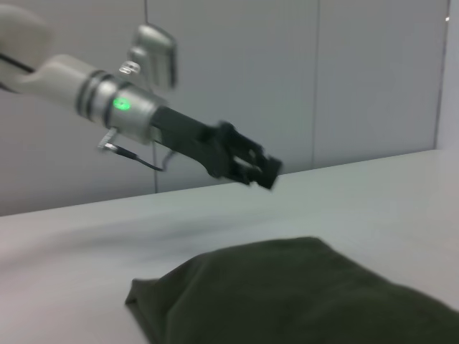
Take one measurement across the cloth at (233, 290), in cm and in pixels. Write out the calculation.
Real size ≈ 28.6 cm
Endpoints: (130, 290), (415, 290)
Size in the image = 415 - 130 = 285 px
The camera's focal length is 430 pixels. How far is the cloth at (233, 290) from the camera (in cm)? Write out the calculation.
Distance = focal length * real size / size in the image = 430 * 28.6 / 285 = 43.2 cm
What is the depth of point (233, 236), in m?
0.61
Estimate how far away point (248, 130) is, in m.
0.97
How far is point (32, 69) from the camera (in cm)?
52.4
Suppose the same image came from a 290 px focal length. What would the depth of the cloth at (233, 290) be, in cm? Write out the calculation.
Distance = focal length * real size / size in the image = 290 * 28.6 / 285 = 29.1 cm
